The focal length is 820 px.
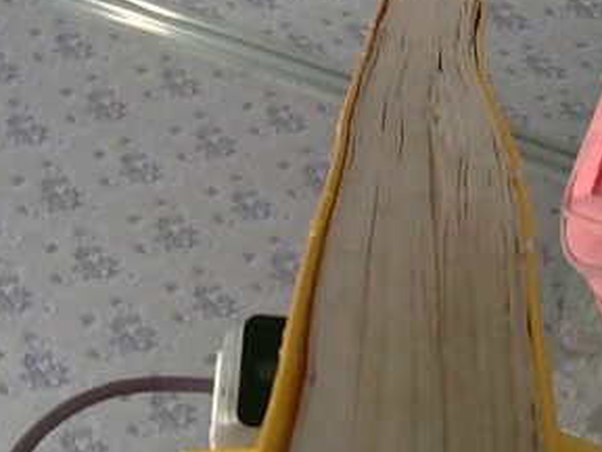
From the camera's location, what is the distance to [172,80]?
38.29 inches

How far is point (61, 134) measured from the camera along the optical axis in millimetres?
935

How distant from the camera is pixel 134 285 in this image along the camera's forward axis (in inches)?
34.92

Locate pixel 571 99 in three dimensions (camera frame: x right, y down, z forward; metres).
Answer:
(0.304, -0.142, 0.884)

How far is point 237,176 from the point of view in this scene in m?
0.94

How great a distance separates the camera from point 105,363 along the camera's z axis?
2.812ft

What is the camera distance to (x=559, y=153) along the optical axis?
0.97 metres

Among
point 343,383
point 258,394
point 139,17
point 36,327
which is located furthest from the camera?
point 139,17

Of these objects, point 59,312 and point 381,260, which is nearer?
point 381,260

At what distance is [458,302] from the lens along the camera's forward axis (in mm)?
72

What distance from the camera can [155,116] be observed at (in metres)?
0.95

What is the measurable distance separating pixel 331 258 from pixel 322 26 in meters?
0.87

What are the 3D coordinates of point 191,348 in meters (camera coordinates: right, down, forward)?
(-0.109, 0.123, 0.869)

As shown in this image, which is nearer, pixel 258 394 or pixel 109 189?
pixel 258 394

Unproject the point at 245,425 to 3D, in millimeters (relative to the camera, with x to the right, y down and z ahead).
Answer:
(-19, 72, 310)

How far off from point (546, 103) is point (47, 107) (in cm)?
56.4

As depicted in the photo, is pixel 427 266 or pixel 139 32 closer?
pixel 427 266

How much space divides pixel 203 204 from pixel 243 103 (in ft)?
0.44

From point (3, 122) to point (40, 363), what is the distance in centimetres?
26.9

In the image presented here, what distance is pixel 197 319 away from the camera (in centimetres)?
88.0

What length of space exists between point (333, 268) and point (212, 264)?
0.83 m

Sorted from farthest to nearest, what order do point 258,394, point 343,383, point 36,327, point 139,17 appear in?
point 139,17
point 36,327
point 258,394
point 343,383
